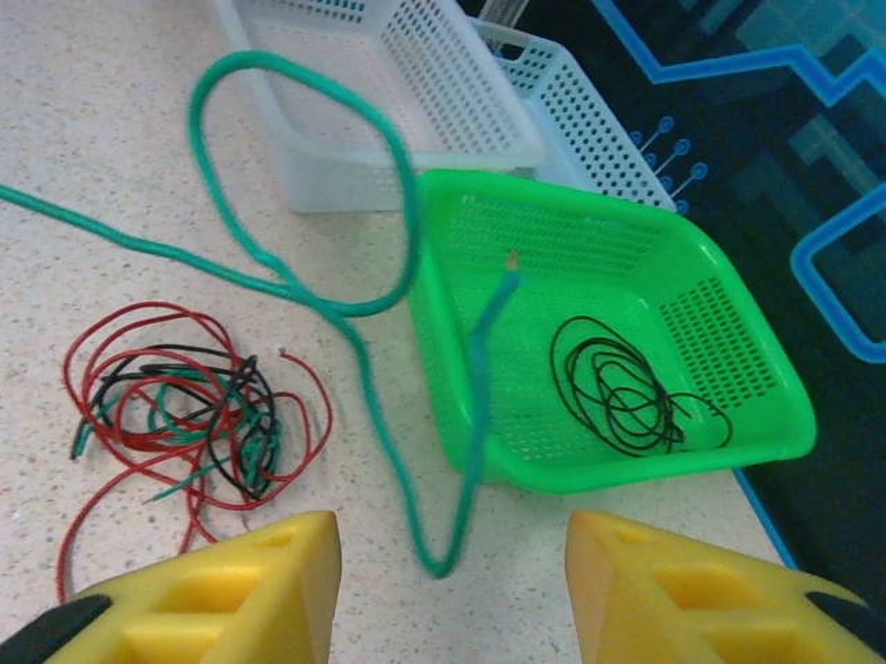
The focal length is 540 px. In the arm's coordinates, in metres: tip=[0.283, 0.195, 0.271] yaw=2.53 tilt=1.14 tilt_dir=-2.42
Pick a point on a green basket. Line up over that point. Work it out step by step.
Green basket: at (595, 477)
Spot straight below the gripper: (224, 662)
Gap right in the picture ≈ 0.182 m
Gap up in the picture ≈ 0.097 m
Picture right, in the arm's axes = (cos(yaw), sin(yaw)) = (cos(2.53), sin(2.53)) = (-0.819, 0.574)
Picture up, in the arm's axes = (-sin(yaw), cos(yaw)) = (-0.574, -0.819)
Move = gap right × picture right + gap up × picture up = 0.182 × (-0.819, 0.574) + 0.097 × (-0.574, -0.819) = (-0.205, 0.025) m
Goal = tip + move = (0.283, 0.195) + (-0.205, 0.025) = (0.078, 0.220) m
Distance to move = √((-0.205)² + 0.025²) = 0.207 m
Lined up already (within 0.02 m)? 0.207 ≥ 0.02, so no
